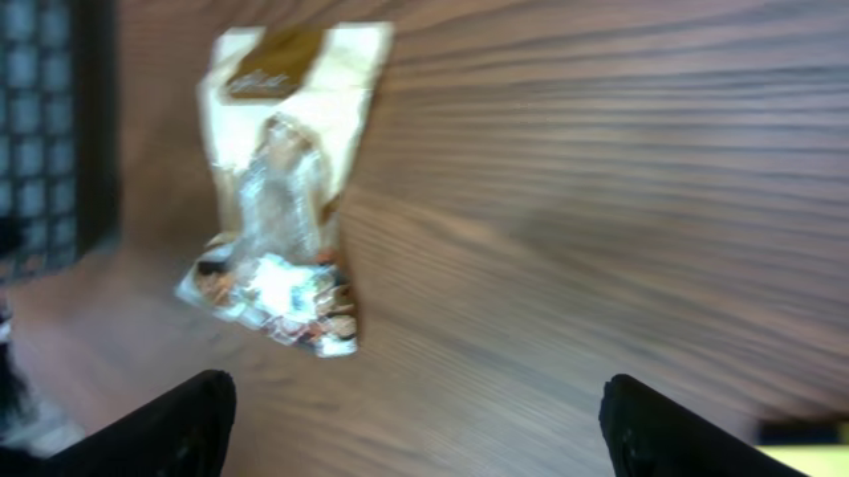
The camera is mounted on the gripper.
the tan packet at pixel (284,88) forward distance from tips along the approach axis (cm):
20.9
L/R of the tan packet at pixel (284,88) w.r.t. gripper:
left
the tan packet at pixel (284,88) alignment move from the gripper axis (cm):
left: 8.6, up: 4.4
